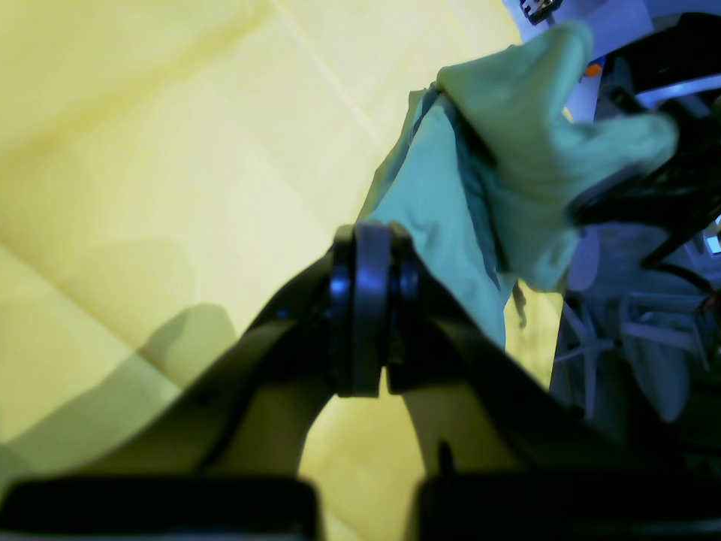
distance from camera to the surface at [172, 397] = 170 millimetres.
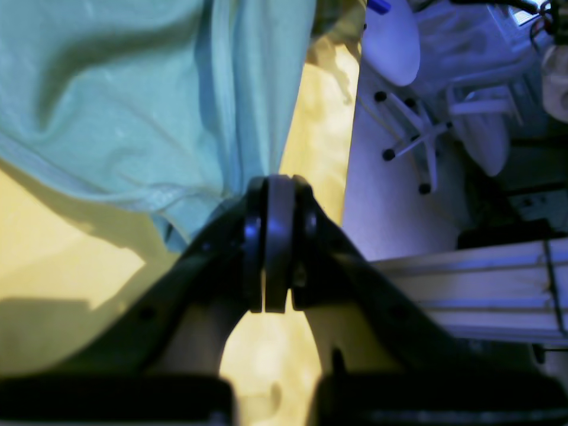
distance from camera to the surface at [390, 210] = 2074 millimetres.
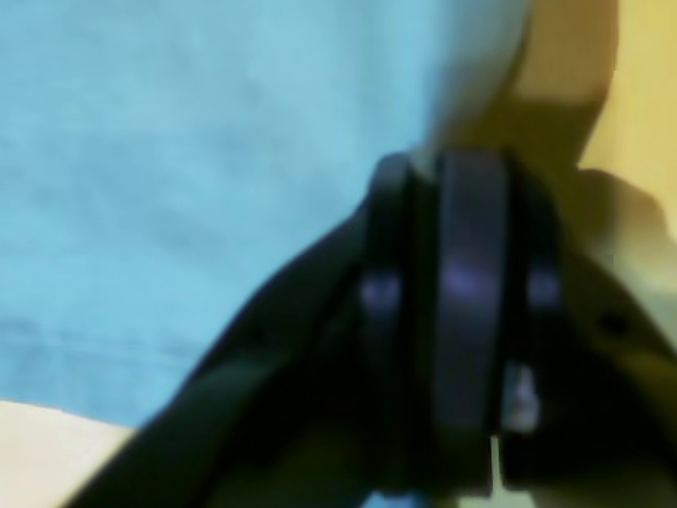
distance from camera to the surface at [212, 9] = 174 millimetres.
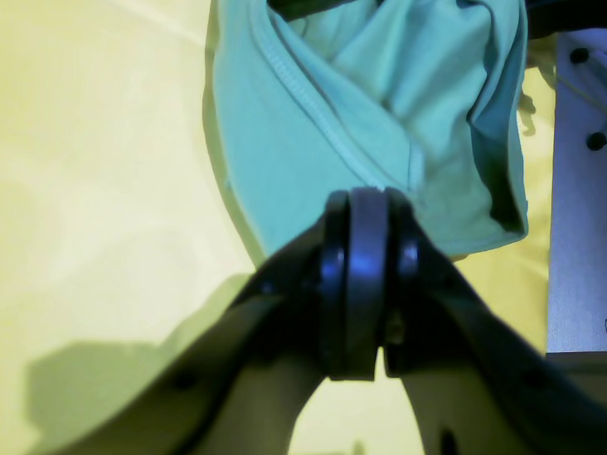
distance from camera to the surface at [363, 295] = 94 millimetres.
